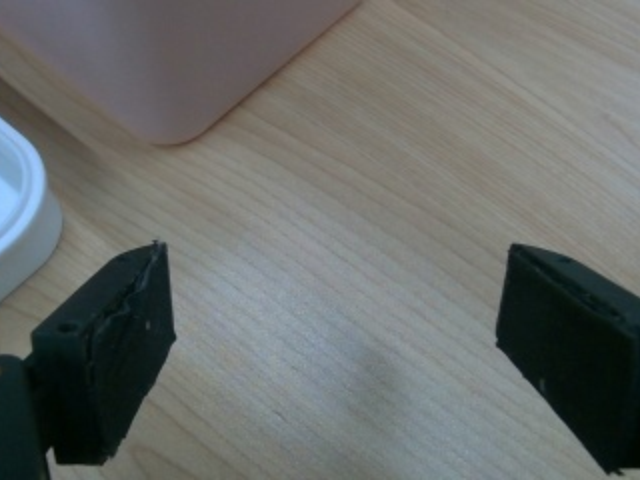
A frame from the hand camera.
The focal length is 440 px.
Tell me the distance from the viewpoint to the spot at (635, 367). Round it.
=> Its depth is about 6 cm.
Tell me the distance from the viewpoint to the spot at (297, 203). Round it.
=> Its depth is about 17 cm.
Tell me the distance from the viewpoint to the spot at (551, 187). Round it.
=> Its depth is about 19 cm.
Tell me the distance from the viewpoint to the spot at (151, 91). Round it.
=> Its depth is about 14 cm.
Tell me the distance from the viewpoint to the spot at (37, 263). Round it.
=> Its depth is about 14 cm.
Tell me the distance from the viewpoint to the spot at (23, 455). Round it.
=> Its depth is about 5 cm.
Give the depth of the spot at (275, 117) relative to the camera. Round it.
=> 18 cm, roughly.
